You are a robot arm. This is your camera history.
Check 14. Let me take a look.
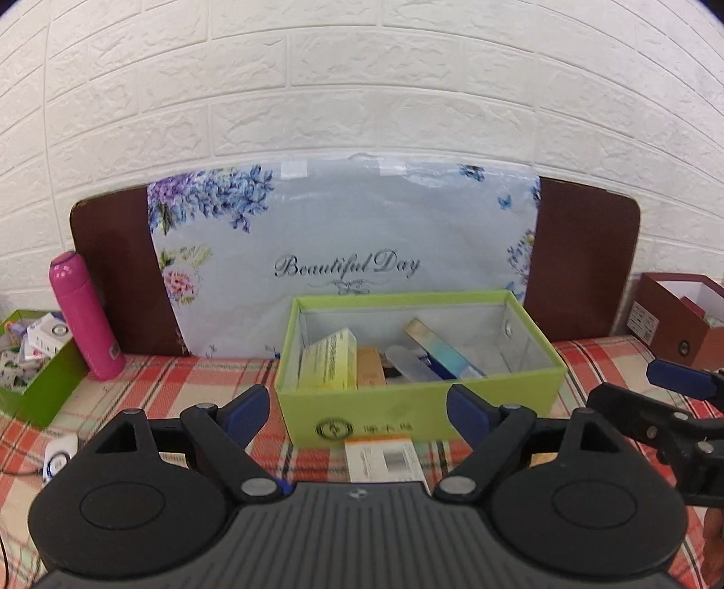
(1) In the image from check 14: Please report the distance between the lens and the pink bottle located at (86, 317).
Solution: Approximately 0.356 m
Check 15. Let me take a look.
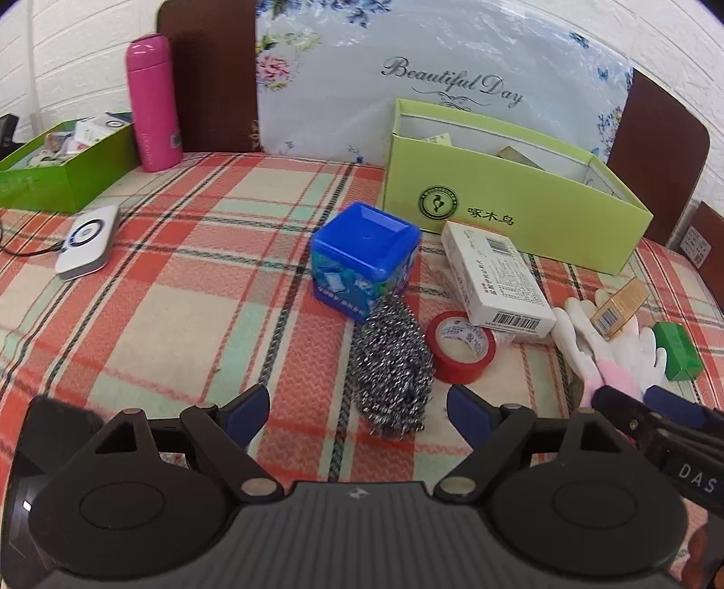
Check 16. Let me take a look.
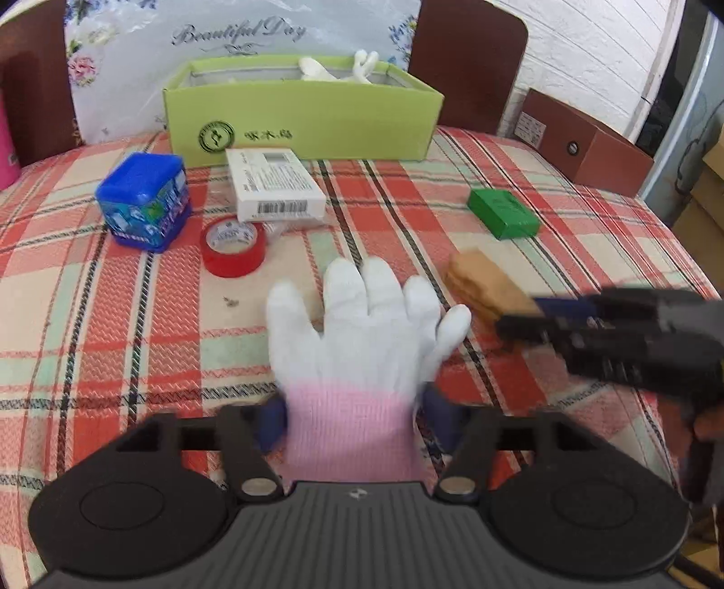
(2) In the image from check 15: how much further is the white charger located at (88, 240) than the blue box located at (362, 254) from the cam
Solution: Approximately 0.042 m
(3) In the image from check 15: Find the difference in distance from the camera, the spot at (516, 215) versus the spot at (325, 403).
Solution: Approximately 0.086 m
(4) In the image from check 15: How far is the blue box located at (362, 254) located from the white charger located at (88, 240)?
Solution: Approximately 0.258 m
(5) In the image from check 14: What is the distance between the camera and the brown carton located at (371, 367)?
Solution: Approximately 0.363 m
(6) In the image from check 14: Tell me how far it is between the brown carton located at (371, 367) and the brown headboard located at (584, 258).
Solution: Approximately 0.339 m
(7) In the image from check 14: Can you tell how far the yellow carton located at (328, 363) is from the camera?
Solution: Approximately 0.366 m
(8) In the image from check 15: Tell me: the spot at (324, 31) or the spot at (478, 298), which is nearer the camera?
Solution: The spot at (478, 298)
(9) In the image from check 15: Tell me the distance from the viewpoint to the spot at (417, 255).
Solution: Approximately 0.280 m
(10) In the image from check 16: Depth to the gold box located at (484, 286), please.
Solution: Approximately 0.216 m
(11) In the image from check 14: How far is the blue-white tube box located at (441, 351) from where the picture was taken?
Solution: Approximately 0.361 m
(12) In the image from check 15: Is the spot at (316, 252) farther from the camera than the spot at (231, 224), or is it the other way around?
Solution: The spot at (231, 224)
